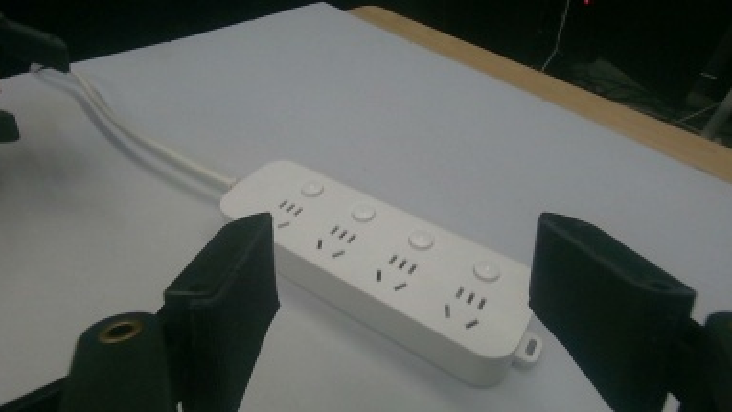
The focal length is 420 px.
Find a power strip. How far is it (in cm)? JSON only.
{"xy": [424, 286], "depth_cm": 22.8}
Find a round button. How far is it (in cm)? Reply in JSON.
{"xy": [485, 269], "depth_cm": 23.5}
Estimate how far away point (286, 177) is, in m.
0.296
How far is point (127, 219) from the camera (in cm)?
30.8
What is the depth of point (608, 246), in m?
0.082
